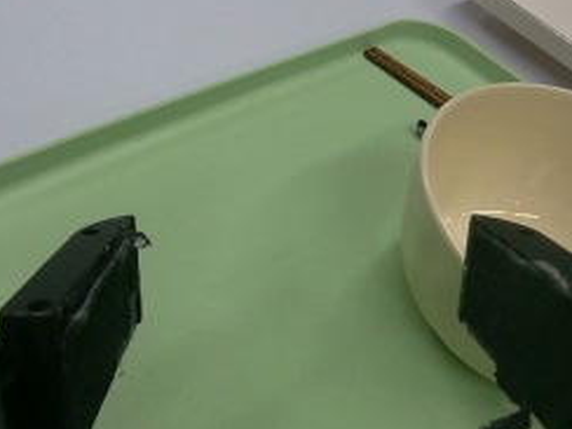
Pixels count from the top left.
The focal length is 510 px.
[INFO] point [350, 109] camera range: 27.5 cm
[INFO] point [472, 322] z-depth: 9.5 cm
[INFO] farther from camera (point [104, 5] vs point [207, 385]): Point [104, 5]
